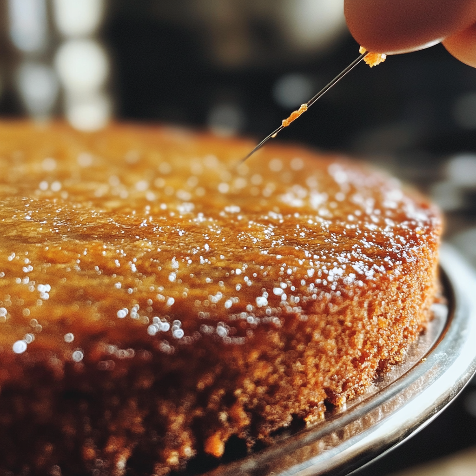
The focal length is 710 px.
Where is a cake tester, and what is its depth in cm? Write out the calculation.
Location: (305, 106)
Endpoints: (241, 160), (381, 53)
Apparent span = sqrt((381 - 241)^2 + (160 - 53)^2) = 176 px
Actual span: about 5.0 cm
Depth = focal length * actual span / apparent span = 710 * 5.0 / 176 = 20.2 cm
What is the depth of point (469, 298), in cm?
22.6
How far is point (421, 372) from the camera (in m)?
0.187
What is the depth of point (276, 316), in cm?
17.2
